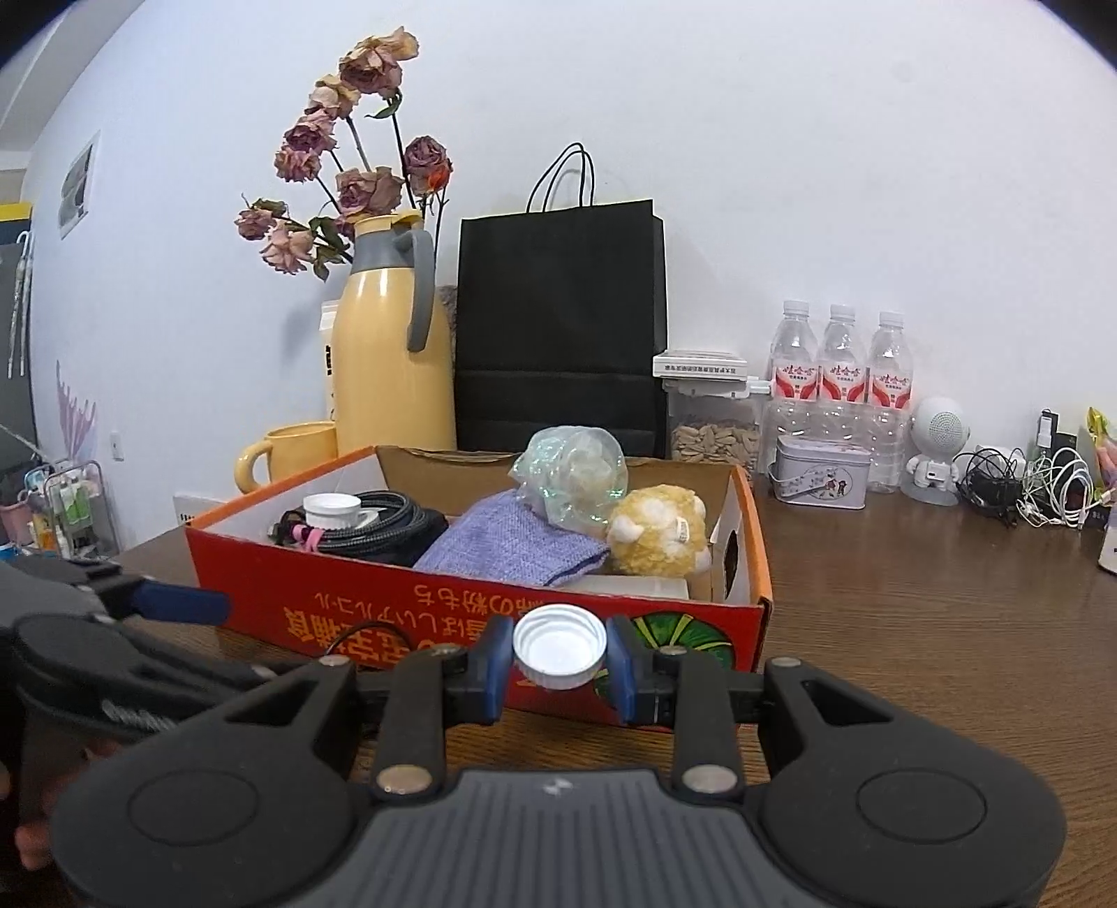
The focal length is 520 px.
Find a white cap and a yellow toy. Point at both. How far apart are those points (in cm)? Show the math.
White cap: pixel (549, 645), depth ≈ 13.1 cm
Yellow toy: pixel (657, 528), depth ≈ 26.2 cm
Difference in the image plane ≈ 5.8 cm
Depth difference = 26.2 - 13.1 = 13.1 cm
Total distance = √(difference in the image plane² + depth difference²) = √(5.8² + 13.1²) = 14.3 cm
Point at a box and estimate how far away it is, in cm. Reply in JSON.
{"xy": [292, 600], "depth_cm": 24.7}
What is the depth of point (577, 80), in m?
0.559
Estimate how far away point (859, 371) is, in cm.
53.7
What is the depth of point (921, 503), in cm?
52.5
